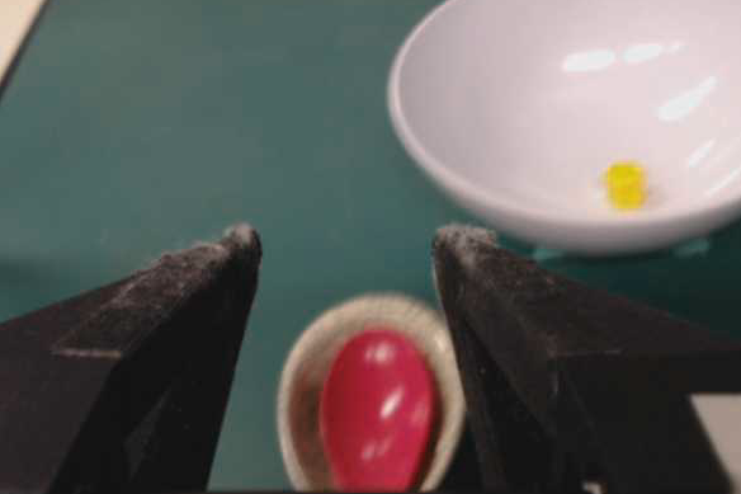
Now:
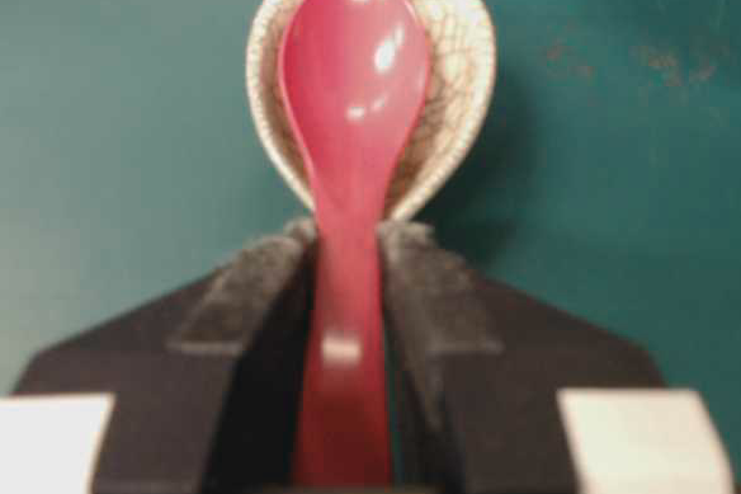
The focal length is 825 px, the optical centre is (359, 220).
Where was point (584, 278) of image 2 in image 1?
out of view
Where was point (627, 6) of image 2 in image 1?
hidden
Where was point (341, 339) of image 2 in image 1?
out of view
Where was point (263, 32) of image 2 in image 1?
[287, 385]
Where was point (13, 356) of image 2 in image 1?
out of view
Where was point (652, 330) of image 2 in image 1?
out of view
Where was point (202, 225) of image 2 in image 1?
out of view
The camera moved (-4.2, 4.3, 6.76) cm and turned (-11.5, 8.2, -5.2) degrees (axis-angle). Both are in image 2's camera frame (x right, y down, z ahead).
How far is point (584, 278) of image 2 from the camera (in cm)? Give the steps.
In image 1: out of view, so can't triangulate
Depth ≈ 20.9 cm
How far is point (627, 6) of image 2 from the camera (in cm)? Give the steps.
In image 1: hidden, so can't triangulate
Depth ≈ 26.1 cm
